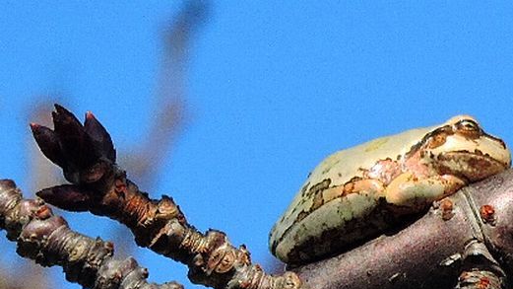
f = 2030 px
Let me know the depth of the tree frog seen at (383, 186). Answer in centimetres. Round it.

27 centimetres, roughly.

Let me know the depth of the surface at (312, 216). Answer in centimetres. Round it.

27 centimetres, roughly.

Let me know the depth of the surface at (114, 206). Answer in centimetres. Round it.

21 centimetres, roughly.

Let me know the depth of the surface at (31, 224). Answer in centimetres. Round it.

23 centimetres, roughly.

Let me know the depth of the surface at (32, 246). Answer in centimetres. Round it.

23 centimetres, roughly.

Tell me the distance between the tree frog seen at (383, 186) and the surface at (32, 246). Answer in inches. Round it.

~2 inches

